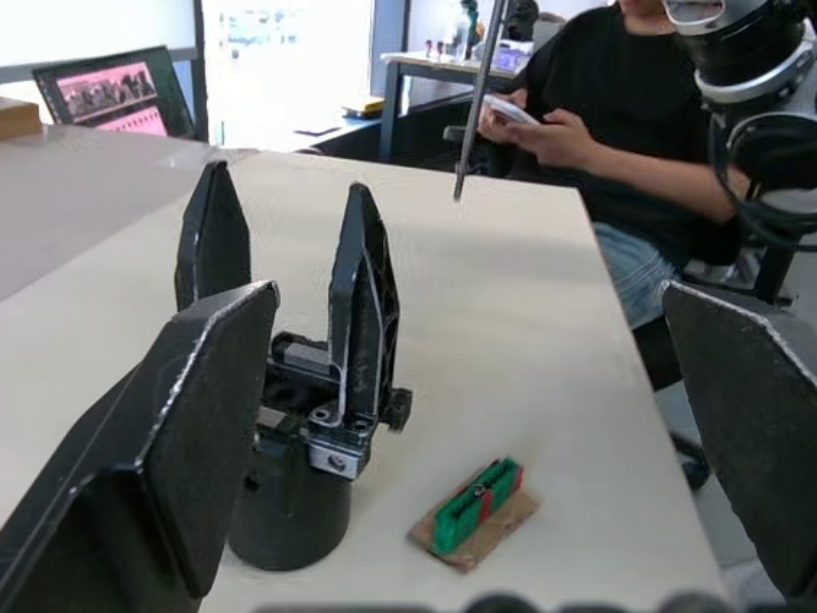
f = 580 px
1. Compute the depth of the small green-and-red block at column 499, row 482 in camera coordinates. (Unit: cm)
23.2
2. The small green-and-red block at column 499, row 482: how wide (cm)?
1.5
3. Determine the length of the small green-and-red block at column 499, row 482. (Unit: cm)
4.7
